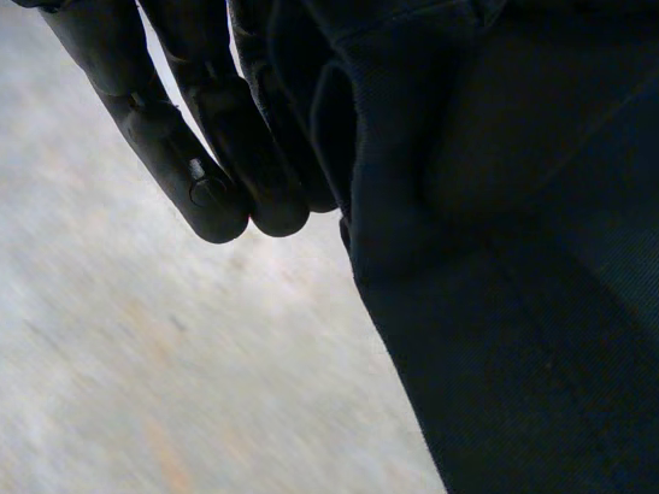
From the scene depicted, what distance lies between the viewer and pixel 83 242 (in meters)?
0.646

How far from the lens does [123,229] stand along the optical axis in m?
0.652

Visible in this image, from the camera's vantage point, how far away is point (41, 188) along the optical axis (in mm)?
692

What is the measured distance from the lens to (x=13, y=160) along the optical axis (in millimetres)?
718

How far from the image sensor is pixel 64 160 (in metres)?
0.713

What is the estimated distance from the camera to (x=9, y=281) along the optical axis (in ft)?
2.053

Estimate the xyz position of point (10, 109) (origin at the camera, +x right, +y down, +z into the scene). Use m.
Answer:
(-0.522, -0.226, 0.766)

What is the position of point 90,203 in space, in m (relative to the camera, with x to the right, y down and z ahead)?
(-0.342, -0.063, 0.675)

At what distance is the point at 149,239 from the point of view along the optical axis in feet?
2.111

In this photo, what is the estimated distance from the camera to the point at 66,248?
0.644 m

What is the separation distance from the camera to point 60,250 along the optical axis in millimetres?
643

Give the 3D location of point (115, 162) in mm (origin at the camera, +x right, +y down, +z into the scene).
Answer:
(-322, -127, 706)

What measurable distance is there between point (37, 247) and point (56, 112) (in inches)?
9.77
